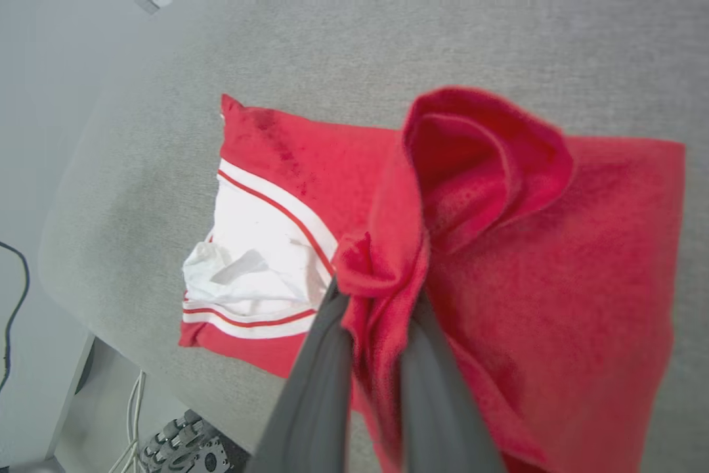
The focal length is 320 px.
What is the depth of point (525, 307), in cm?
14.7
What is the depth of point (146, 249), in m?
0.308
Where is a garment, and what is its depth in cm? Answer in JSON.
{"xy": [554, 221], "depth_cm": 14.7}
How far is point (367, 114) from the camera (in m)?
0.222
